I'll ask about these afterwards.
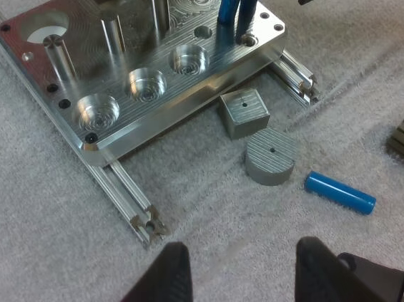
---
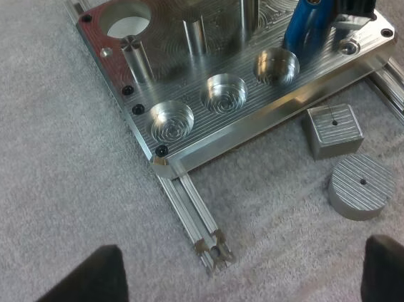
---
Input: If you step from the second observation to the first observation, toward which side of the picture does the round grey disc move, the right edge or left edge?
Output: Left edge
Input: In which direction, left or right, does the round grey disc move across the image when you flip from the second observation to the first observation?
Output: Left
